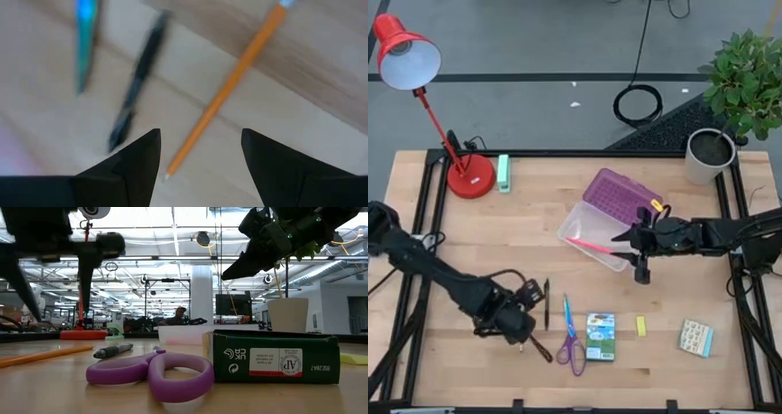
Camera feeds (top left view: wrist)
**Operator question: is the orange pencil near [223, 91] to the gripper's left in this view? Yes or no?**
No.

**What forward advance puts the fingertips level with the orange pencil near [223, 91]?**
The orange pencil near [223, 91]: 37 millimetres.

